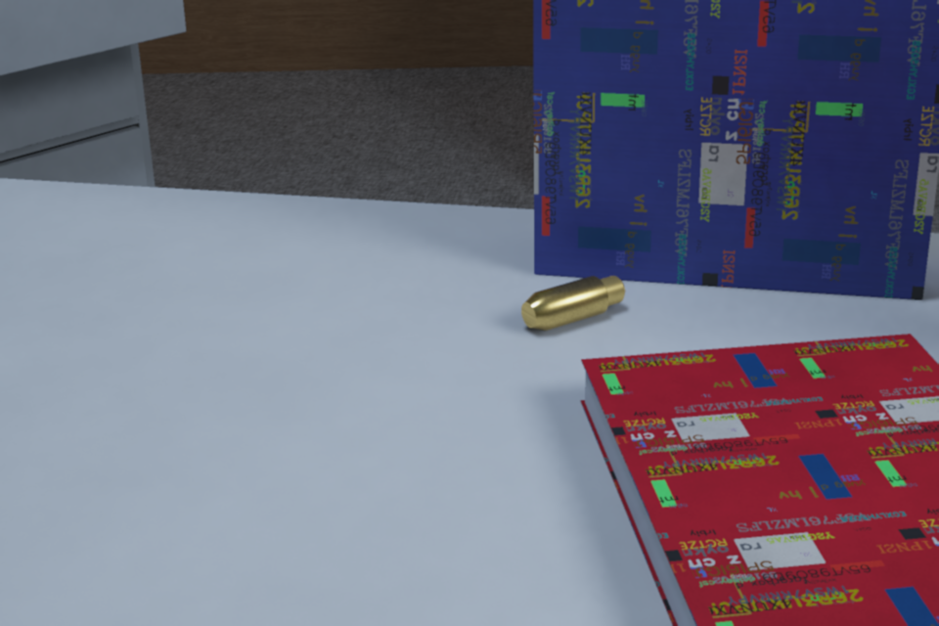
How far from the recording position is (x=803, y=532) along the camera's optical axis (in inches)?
20.04

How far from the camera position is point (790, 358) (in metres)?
0.628

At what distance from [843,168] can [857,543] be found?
0.256m

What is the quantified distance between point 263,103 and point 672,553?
9.425 feet

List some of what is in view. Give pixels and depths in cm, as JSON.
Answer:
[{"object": "plug", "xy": [571, 301], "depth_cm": 69.9}]

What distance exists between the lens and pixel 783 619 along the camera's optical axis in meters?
0.465

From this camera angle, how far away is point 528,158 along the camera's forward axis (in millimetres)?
2898

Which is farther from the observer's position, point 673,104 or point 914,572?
point 673,104

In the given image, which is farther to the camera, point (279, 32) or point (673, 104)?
point (279, 32)

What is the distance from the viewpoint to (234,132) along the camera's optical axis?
3.087 meters

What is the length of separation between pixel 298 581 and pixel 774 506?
0.561 ft

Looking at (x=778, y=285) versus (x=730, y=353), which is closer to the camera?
(x=730, y=353)

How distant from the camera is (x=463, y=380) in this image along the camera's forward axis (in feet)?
2.169

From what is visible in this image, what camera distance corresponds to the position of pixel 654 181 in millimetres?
729

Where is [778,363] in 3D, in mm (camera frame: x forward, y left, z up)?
(624, -130, -21)

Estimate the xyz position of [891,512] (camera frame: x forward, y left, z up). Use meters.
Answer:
(0.519, -0.149, -0.070)

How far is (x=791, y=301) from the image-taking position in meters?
0.729

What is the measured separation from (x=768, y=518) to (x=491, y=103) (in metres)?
2.771
